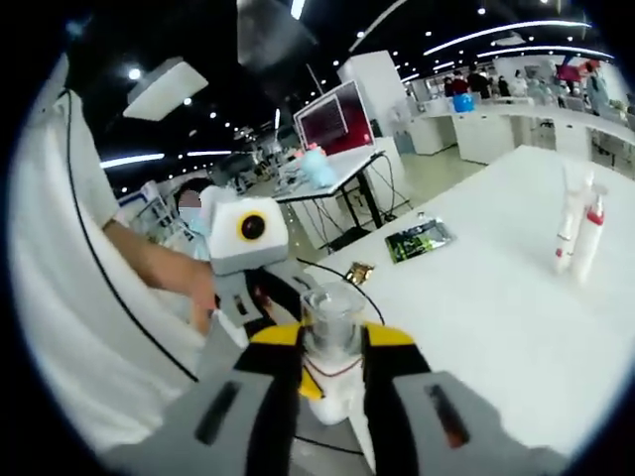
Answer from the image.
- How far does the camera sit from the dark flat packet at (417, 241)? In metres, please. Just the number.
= 0.45
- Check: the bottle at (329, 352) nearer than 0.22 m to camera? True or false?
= true
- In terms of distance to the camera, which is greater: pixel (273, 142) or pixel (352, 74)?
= pixel (273, 142)
